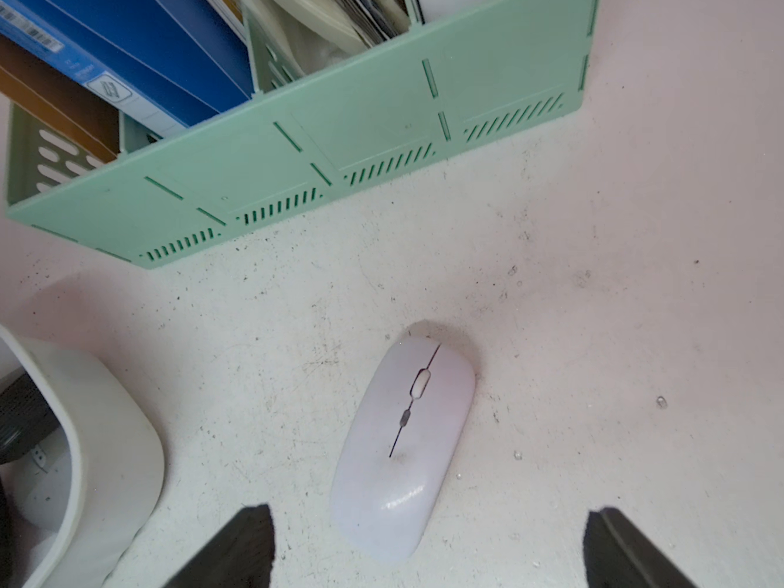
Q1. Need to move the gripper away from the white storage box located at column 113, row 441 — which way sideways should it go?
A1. right

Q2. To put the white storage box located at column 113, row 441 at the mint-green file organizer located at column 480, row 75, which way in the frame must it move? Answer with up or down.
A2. up

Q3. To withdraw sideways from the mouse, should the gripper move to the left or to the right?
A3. right

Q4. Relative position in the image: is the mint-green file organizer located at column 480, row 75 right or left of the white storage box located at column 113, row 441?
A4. right

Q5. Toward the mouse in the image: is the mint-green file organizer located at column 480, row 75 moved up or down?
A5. down

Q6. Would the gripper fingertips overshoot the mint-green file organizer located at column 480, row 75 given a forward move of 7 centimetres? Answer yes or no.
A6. no

